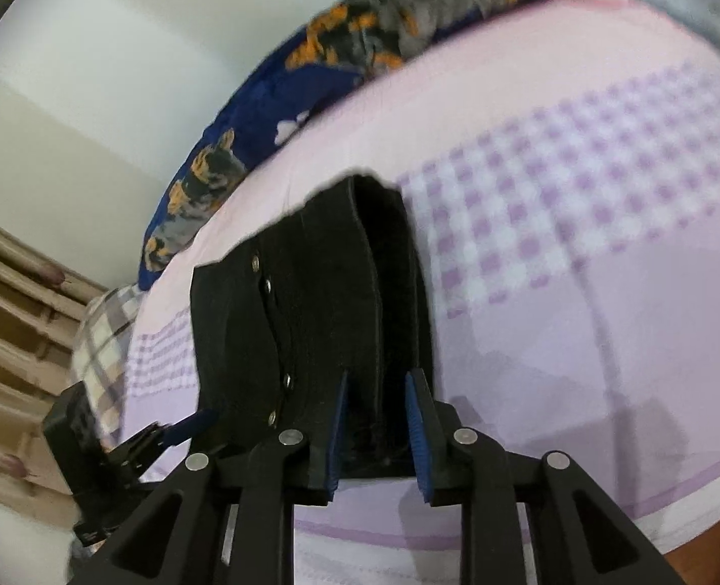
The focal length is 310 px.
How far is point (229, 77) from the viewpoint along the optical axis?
0.440m

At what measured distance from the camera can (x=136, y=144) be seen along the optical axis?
0.519 m

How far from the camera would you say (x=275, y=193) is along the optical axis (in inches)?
15.35

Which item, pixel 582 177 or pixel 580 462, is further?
pixel 582 177

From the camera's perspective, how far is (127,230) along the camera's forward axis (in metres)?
0.741

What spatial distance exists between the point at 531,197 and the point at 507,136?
0.214 ft

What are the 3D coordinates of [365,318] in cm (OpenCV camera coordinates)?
(0.2, 1.2, 14.1)

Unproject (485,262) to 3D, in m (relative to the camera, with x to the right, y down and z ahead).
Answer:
(0.073, -0.018, 0.173)

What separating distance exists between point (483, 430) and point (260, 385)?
0.471ft

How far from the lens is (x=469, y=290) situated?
0.172 meters

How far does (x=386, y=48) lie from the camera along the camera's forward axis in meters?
0.321

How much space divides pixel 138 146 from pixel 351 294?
714 millimetres

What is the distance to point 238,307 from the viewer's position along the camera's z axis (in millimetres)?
230

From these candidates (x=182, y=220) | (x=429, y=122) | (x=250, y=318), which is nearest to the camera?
(x=250, y=318)

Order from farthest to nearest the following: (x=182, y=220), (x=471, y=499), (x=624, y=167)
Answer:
(x=182, y=220) > (x=624, y=167) > (x=471, y=499)

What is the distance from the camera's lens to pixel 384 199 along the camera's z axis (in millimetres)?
174

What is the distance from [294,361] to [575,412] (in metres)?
0.153

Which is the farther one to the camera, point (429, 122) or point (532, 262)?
point (429, 122)

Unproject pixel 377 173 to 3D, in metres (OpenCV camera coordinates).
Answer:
(0.016, -0.109, 0.271)

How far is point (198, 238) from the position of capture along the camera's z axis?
538mm

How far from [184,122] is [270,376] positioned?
60.0 cm

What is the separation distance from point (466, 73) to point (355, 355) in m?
0.309

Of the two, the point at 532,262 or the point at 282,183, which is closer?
the point at 532,262
